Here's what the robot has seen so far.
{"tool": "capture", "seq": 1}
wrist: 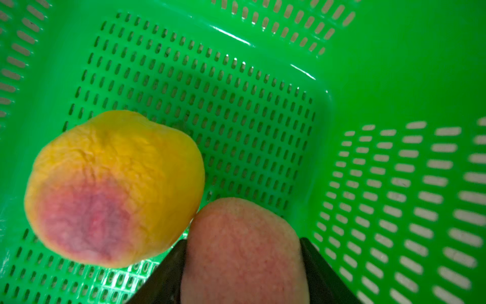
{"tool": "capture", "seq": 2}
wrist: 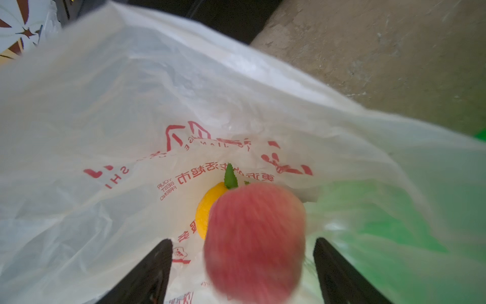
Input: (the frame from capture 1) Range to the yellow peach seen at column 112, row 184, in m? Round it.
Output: 0.06 metres.
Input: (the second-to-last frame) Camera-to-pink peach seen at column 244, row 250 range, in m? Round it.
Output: 0.07 metres.
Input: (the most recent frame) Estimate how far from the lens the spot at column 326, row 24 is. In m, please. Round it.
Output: 0.23 metres.
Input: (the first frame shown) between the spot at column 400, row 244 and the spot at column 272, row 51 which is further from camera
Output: The spot at column 272, row 51.
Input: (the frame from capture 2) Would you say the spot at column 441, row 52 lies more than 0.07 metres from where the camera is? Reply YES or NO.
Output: YES.
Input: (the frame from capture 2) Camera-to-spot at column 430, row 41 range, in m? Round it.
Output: 0.18 metres.
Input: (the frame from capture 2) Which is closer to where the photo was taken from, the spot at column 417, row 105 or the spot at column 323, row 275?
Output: The spot at column 323, row 275.
